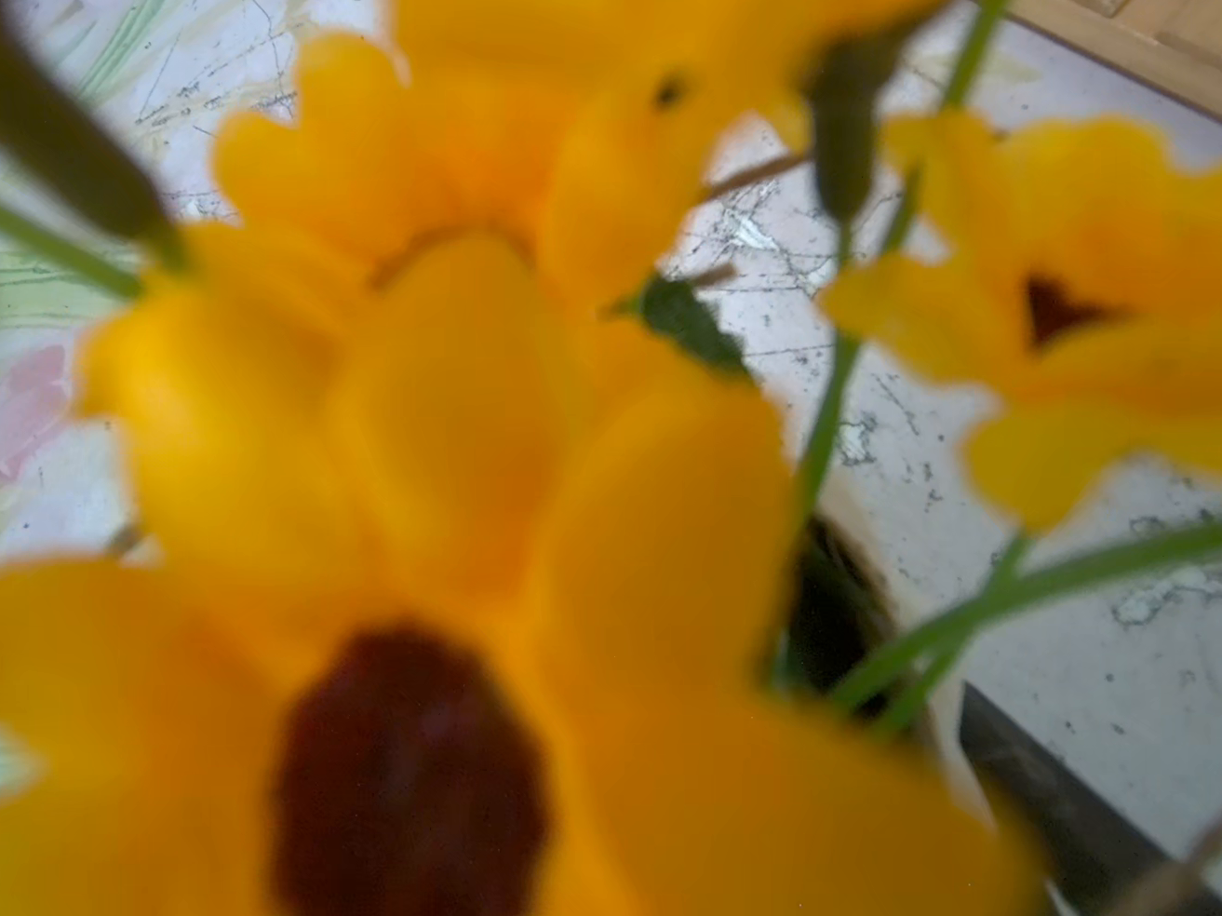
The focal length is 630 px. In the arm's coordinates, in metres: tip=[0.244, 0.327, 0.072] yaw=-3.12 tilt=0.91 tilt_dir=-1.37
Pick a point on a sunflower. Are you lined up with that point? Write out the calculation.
Sunflower: pixel (299, 808)
Going straight down, the gripper lands at: (674, 708)
Error right in the picture: about -0.021 m
Error up in the picture: about -0.005 m
Picture right, in the arm's axes = (cos(yaw), sin(yaw)) = (cos(-3.12), sin(-3.12)) = (-1.000, -0.022)
Picture up, in the arm's axes = (-sin(yaw), cos(yaw)) = (0.022, -1.000)
Move = error right * picture right + error up * picture up = -0.021 * (-1.000, -0.022) + (-0.005) * (0.022, -1.000) = (0.021, 0.005) m
Target = tip + move = (0.244, 0.327) + (0.021, 0.005) = (0.265, 0.332) m
Distance to move = sqrt(0.021^2 + 0.005^2) = 0.022 m
Lined up (within 0.02 m)? 0.022 >= 0.02, so no
